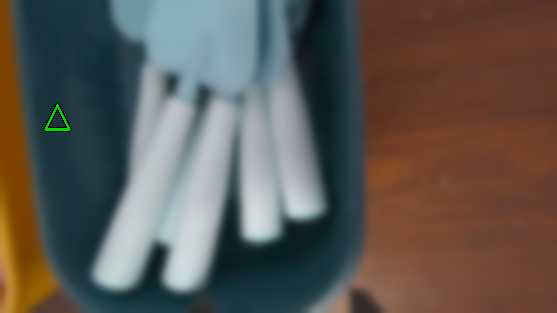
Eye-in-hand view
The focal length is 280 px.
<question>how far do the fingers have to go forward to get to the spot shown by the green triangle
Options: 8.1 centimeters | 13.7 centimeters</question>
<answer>8.1 centimeters</answer>
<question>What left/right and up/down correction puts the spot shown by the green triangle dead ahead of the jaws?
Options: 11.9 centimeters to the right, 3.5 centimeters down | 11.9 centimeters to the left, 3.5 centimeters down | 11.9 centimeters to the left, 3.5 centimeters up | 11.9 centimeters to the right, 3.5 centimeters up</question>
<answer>11.9 centimeters to the left, 3.5 centimeters up</answer>
